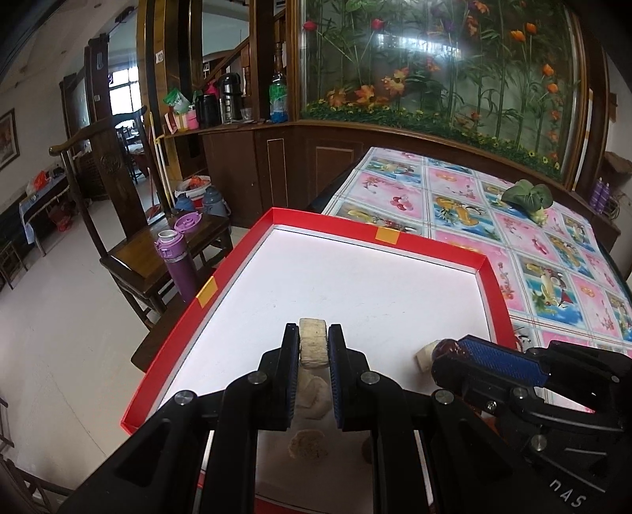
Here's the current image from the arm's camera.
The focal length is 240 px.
- Depth ordering question: the spot at pixel 248,245 in front of the spot at pixel 277,112 relative to the camera?
- Yes
- How far is the spot at pixel 228,163 located from the spot at pixel 222,174?
- I'd say 10.4 cm.
- Can you estimate how far the spot at pixel 248,245 is from the spot at pixel 277,112?
- Close to 131.8 cm.
